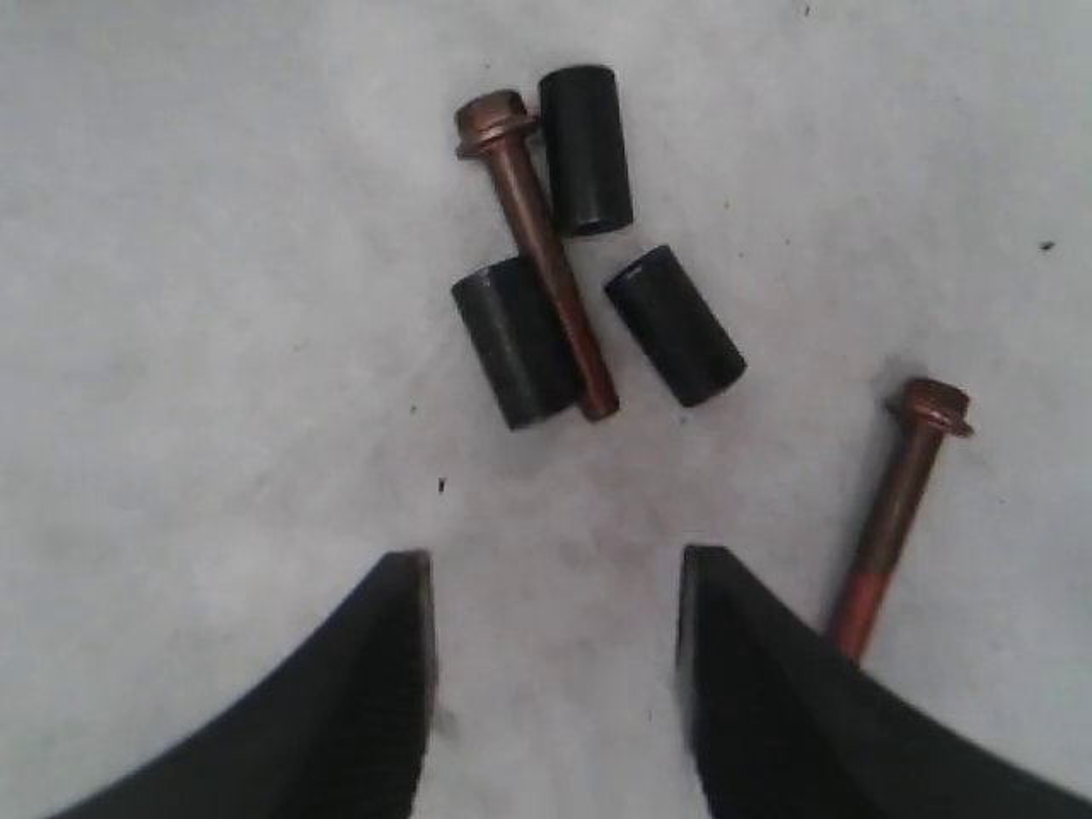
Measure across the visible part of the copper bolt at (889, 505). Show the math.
Real size ≈ 6.8 cm
Opposite edges: (831, 624), (949, 385)
Apparent size = sqrt((949 - 831)^2 + (624 - 385)^2) = 267 px
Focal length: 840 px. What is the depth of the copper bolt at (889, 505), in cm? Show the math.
Distance = focal length * real size / apparent size = 840 * 6.8 / 267 = 21.4 cm
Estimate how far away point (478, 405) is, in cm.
20.8
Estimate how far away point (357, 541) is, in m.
0.20
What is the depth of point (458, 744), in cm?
19.9
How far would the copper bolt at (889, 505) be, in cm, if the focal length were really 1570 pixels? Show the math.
Distance = focal length * real size / apparent size = 1570 * 6.8 / 267 = 40.0 cm
